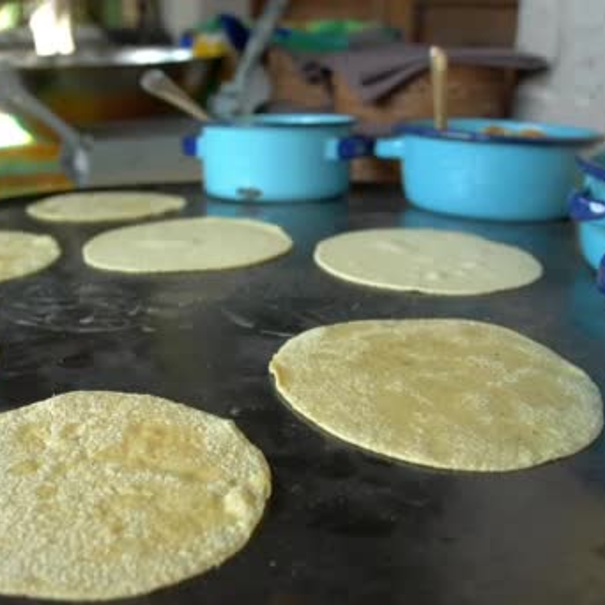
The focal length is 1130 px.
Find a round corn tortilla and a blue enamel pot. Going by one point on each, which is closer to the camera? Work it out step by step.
Round corn tortilla: at (441, 391), depth ~ 53.0 cm
Blue enamel pot: at (489, 167), depth ~ 74.8 cm
Compare the depths: 53.0 < 74.8
Answer: round corn tortilla
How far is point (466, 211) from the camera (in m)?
0.772
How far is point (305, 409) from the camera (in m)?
0.518
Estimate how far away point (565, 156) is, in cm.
74.4
